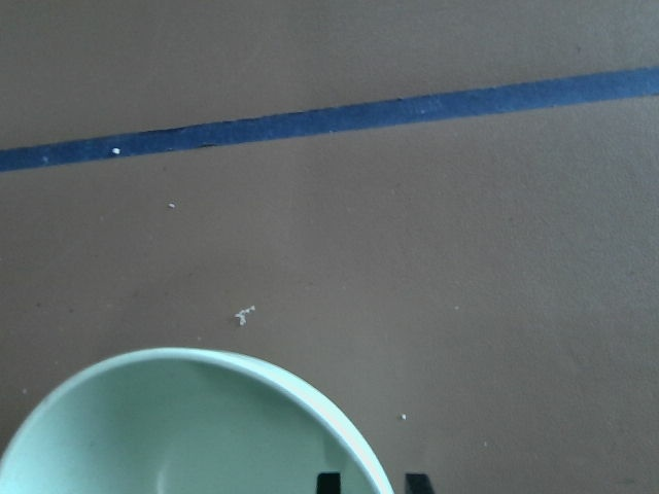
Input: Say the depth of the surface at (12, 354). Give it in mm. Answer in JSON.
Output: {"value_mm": 212}
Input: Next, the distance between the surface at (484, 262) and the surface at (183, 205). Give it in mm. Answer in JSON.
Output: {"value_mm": 123}
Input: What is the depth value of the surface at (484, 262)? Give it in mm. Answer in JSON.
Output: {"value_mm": 177}
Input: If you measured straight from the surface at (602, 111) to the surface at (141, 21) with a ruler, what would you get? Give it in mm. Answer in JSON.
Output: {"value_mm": 189}
